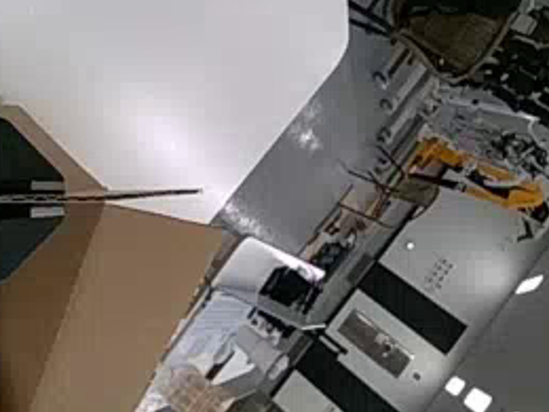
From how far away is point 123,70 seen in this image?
35.8 cm

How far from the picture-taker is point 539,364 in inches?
215.65

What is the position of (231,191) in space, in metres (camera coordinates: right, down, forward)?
(-0.059, -0.020, 0.615)

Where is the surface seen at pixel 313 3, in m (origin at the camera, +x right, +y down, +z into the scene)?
(0.042, -0.226, 0.506)

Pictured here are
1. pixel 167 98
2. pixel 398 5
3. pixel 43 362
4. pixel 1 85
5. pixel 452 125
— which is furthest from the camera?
pixel 452 125

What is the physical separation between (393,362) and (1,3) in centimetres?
1005.4

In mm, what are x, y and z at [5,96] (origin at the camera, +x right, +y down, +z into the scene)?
(-180, -73, 292)

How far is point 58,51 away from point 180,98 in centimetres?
14.1

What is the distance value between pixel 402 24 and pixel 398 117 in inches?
101.40

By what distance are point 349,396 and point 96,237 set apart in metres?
10.188

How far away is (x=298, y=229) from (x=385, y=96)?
1.339m

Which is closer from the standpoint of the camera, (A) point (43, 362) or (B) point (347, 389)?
(A) point (43, 362)

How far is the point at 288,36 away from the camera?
0.509 meters

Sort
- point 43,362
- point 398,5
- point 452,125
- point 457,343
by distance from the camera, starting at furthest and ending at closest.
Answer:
point 457,343
point 452,125
point 398,5
point 43,362

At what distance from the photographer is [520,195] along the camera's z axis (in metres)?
5.724

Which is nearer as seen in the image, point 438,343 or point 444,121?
point 444,121

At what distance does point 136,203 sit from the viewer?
0.477m

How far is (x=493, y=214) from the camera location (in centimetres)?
956.0

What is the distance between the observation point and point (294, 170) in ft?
10.738

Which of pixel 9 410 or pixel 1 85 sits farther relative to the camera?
pixel 1 85

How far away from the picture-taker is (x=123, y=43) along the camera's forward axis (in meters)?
0.342

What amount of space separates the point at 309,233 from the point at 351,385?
20.481ft

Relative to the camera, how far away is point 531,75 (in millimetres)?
2610
